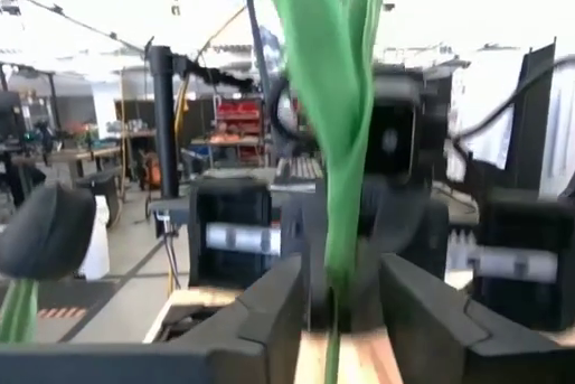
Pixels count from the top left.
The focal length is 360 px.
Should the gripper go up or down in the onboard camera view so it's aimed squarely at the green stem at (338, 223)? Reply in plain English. Move up in the image.
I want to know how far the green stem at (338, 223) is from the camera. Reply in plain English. Roughly 10.7 cm from the viewpoint.
